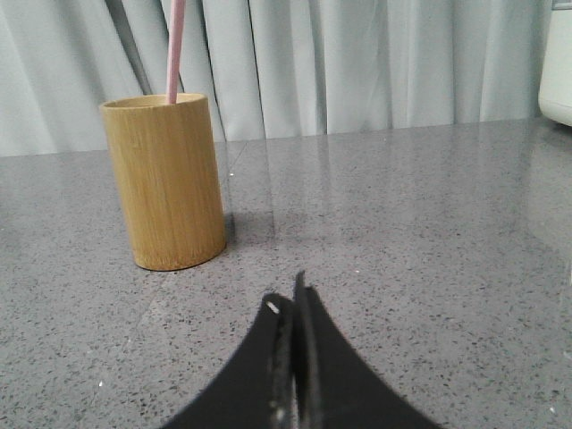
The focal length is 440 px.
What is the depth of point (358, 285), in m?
0.310
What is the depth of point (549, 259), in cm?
32.0
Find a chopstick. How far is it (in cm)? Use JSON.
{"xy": [174, 50], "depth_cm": 29.2}
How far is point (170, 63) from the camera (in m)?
0.298
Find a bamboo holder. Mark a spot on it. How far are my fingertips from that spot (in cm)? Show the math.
Where the fingertips would meet: pixel (294, 324), depth ~ 11.7 cm
Bamboo holder: pixel (167, 181), depth ~ 32.7 cm
Ahead = object depth - fingertip depth = 32.7 - 11.7 = 21.0 cm
Right of the fingertips ~ -8.9 cm
Down from the fingertips ~ -4.8 cm
Distance = sqrt(ahead**2 + right**2 + down**2) = sqrt(21.0**2 + (-8.9)**2 + (-4.8)**2) = 23.3 cm
